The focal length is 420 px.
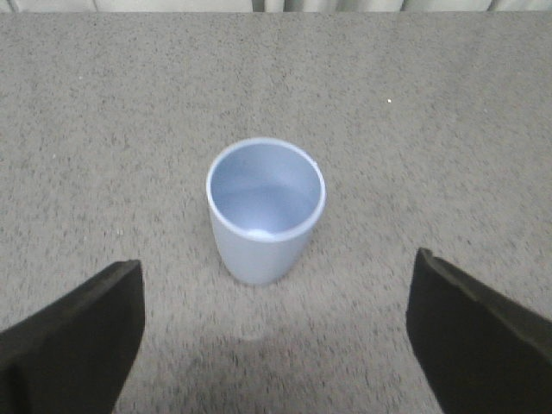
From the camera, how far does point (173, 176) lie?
0.399m

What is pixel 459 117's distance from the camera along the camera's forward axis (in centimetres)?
49.2

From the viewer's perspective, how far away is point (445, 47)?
22.35 inches

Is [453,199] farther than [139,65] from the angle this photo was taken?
No

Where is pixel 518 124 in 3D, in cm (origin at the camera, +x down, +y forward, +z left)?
(-7.3, 49.5, -28.1)

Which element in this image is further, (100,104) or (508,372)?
(100,104)

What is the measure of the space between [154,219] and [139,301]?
0.917ft

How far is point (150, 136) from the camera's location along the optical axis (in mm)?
424

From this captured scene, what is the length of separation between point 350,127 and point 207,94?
162mm

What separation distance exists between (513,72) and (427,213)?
0.277 m

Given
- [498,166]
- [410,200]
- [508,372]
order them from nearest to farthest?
[508,372] < [410,200] < [498,166]

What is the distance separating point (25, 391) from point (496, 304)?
81 millimetres

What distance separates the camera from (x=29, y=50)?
0.475 meters

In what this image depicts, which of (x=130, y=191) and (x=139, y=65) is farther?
(x=139, y=65)

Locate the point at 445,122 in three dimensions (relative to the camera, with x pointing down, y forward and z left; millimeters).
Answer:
(-75, 484, -192)

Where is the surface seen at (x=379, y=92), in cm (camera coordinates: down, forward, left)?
(-11.2, 50.0, -12.1)

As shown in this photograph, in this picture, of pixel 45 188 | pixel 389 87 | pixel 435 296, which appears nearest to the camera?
pixel 435 296

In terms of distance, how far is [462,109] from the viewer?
0.500 m

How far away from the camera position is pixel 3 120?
1.363 feet

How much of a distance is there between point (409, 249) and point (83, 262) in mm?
278

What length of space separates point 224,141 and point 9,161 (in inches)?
7.73

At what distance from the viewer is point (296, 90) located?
1.598 ft

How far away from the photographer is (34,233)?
1.154 feet
